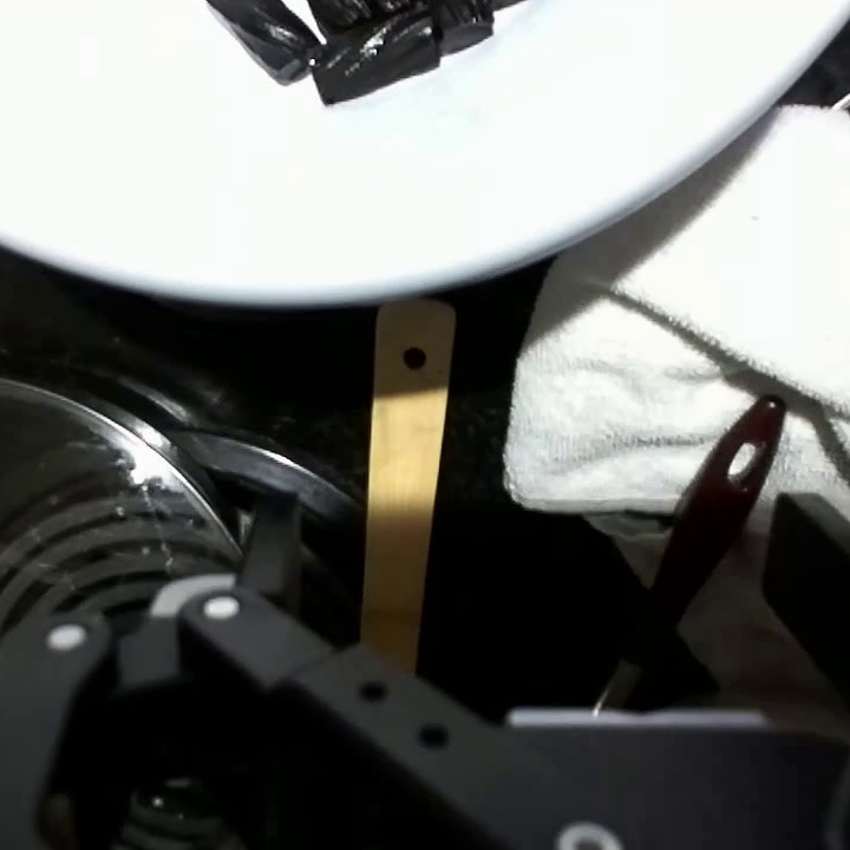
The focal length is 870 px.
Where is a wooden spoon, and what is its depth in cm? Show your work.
Pixel: (406, 473)
Edge pixels: (367, 480), (440, 487)
Span in pixels = √((440 - 367)² + (487 - 480)²) = 73 px
Actual span ≈ 2.7 cm
Depth = focal length × actual span / span in pixels = 870 × 2.7 / 73 = 32.2 cm
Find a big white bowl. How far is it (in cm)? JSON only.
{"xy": [269, 211], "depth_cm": 18.4}
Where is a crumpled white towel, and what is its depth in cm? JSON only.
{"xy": [788, 272], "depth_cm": 22.5}
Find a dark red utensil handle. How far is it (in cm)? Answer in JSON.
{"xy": [705, 531], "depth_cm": 27.4}
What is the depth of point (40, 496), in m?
0.325
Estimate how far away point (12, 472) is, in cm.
32.3
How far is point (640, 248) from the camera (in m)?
0.234
